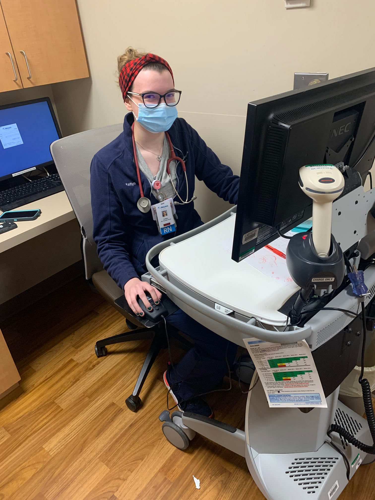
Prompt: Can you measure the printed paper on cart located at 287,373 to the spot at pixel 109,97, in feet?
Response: Approximately 5.8 feet.

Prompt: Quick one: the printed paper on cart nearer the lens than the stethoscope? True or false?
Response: True.

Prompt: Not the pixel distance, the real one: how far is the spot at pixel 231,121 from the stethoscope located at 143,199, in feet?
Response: Just about 1.9 feet.

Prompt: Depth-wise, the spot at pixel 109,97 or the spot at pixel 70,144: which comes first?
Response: It looks like the spot at pixel 70,144 is nearer.

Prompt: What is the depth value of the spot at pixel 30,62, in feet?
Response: I'd estimate 7.2 feet.

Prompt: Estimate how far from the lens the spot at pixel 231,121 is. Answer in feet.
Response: 6.7 feet, roughly.

